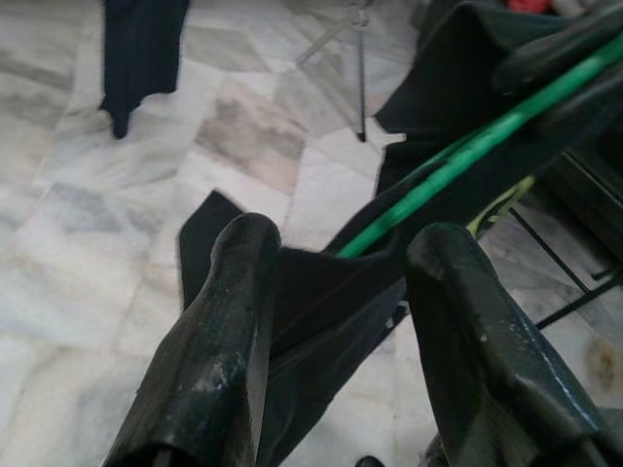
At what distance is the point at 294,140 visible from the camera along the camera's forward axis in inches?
46.16

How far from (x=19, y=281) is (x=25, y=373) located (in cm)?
18.5

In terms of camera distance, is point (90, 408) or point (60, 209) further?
point (60, 209)

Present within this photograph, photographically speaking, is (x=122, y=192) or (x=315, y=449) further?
(x=122, y=192)

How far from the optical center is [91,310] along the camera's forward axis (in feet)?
2.495

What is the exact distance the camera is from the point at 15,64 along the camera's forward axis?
1036mm

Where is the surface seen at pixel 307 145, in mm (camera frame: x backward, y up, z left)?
(-1178, 276, 16)

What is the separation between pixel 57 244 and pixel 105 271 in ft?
0.387

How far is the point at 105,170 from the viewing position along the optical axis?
3.065 ft

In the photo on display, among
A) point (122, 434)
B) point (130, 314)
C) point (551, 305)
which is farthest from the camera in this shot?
point (551, 305)

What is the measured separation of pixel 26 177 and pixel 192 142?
38.7cm

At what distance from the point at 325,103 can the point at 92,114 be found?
701 mm

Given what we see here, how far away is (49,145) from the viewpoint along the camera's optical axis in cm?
92.9

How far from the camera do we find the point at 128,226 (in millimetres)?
875

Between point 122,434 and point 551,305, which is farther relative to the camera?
point 551,305

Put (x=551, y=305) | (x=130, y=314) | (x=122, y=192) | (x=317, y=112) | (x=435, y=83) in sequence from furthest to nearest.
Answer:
(x=317, y=112), (x=551, y=305), (x=122, y=192), (x=130, y=314), (x=435, y=83)

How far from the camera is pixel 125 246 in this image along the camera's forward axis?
84.9cm

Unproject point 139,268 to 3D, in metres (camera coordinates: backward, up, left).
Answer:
(-0.834, -0.067, 0.370)

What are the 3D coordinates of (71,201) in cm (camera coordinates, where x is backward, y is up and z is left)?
(-86.9, 7.9, 54.1)

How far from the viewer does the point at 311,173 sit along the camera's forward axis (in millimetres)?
1121

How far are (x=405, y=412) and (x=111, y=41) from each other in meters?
0.991

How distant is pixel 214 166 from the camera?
1030 millimetres

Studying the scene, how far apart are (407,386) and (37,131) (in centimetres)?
105.9
